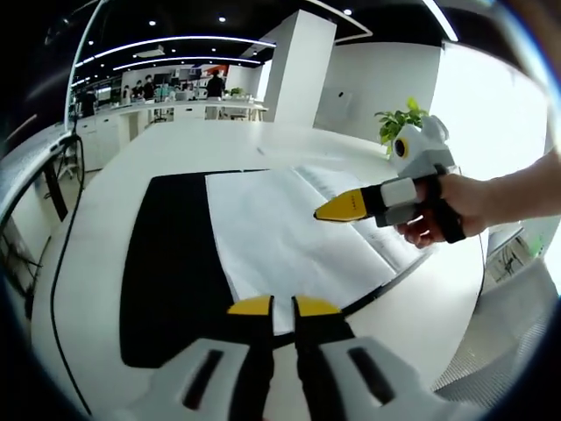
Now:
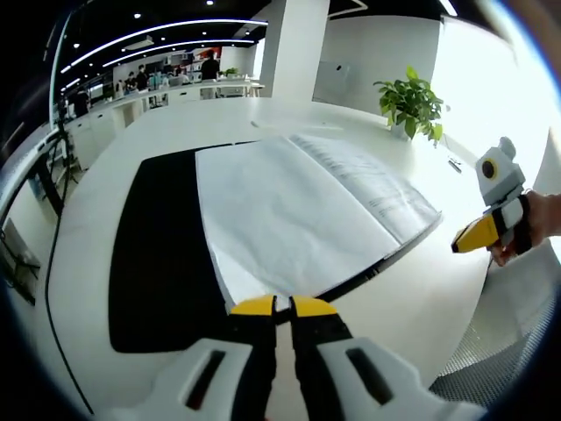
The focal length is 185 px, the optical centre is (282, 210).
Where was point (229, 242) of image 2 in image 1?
[242, 266]
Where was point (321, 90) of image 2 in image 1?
[322, 116]
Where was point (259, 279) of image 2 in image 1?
hidden
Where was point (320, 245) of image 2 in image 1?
[325, 272]
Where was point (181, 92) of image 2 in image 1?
[186, 108]
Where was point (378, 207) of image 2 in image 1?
[377, 239]
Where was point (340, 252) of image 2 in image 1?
[342, 278]
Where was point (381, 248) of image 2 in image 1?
[379, 276]
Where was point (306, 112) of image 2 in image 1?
[310, 141]
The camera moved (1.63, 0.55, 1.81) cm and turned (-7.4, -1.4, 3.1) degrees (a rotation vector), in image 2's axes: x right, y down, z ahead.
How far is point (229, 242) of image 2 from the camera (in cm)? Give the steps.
Same point in image 1: (242, 266)
Lens distortion: small
Without the rotation = (242, 266) rotated by (7.4, 1.4, -3.1) degrees = (250, 242)
Shift in x = 250 - 229 = 21 px
Pixels from centre = 250 - 282 = -32 px
Depth = (focal length * move right - pixels from centre * move ahead) / shift = (185 * 1.63 - (-32) * 1.81) / 21 = (301.55 - (-57.92)) / 21 = 359.47 / 21 = 17.1 cm
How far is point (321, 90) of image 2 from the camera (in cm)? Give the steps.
Same point in image 1: (322, 116)
Lens distortion: too large to triangulate
Depth: about 302.5 cm
